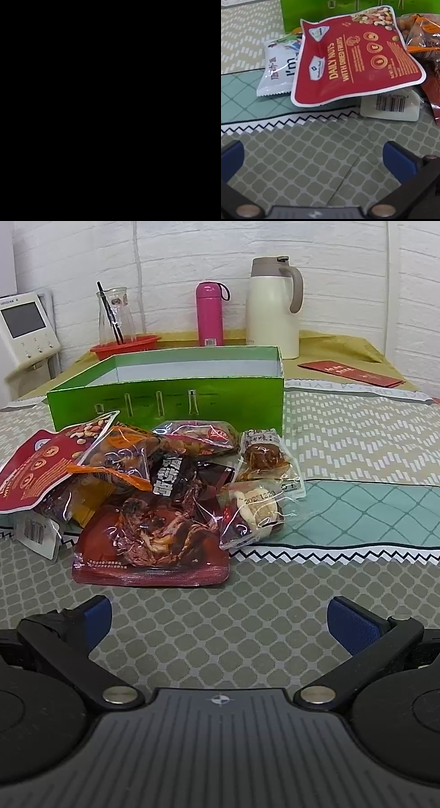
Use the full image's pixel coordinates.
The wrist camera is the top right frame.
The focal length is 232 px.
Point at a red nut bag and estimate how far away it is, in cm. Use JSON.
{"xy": [356, 63], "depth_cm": 20.2}
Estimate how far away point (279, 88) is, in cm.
23.2
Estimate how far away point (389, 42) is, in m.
0.215
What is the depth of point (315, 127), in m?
0.200
